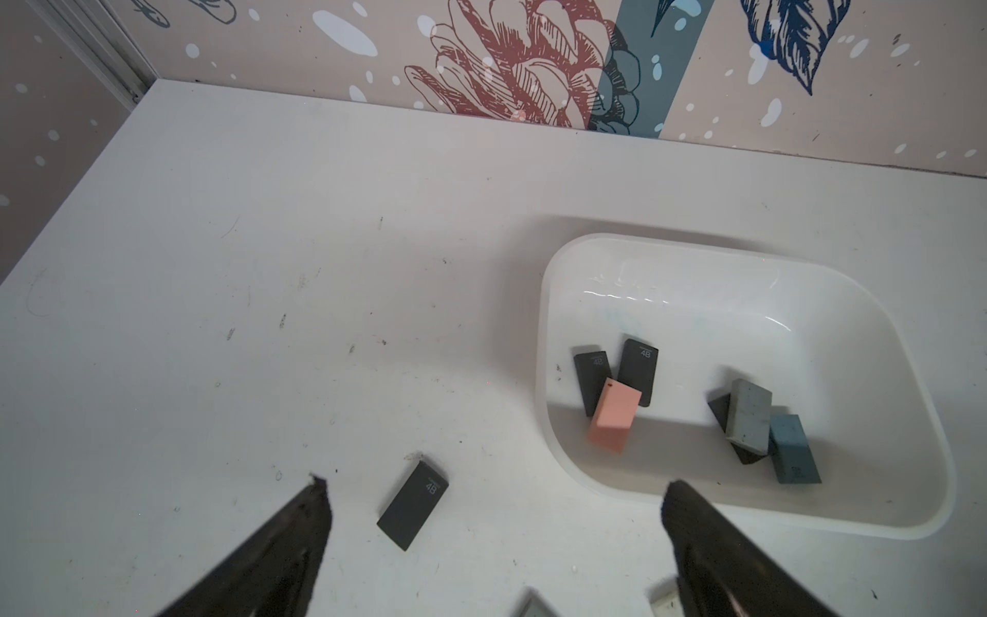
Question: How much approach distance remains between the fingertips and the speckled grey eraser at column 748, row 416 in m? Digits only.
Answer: 0.125

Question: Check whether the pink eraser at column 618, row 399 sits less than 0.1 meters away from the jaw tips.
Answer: no

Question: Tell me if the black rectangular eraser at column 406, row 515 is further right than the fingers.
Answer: no

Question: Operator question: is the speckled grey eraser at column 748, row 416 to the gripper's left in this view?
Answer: no

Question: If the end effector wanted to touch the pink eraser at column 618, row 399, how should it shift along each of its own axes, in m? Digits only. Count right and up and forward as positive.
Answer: [0.091, -0.082, 0.128]

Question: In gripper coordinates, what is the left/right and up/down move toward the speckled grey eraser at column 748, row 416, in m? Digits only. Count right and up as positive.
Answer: [0.185, -0.094]

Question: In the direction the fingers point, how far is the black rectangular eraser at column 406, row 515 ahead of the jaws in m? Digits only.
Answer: 0.081

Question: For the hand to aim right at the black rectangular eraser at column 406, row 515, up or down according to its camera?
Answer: down

